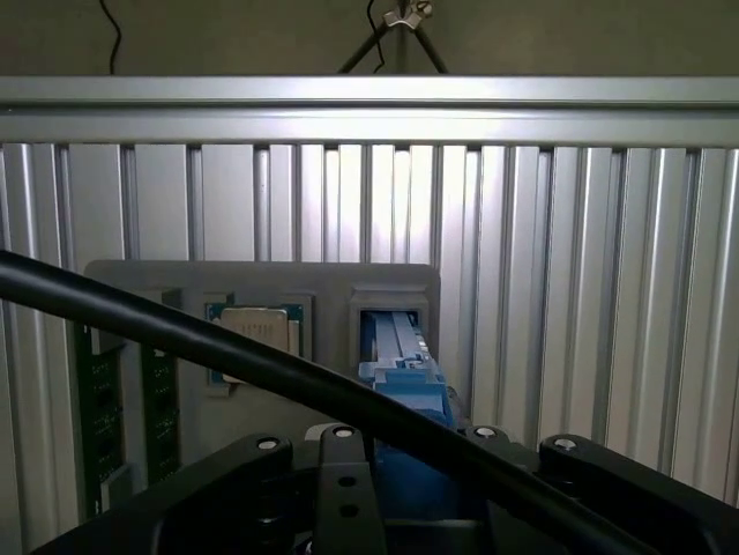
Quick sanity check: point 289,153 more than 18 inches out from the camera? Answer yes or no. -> no
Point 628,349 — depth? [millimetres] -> 263 millimetres
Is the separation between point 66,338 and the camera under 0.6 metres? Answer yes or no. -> yes
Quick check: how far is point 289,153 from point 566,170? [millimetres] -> 157 millimetres
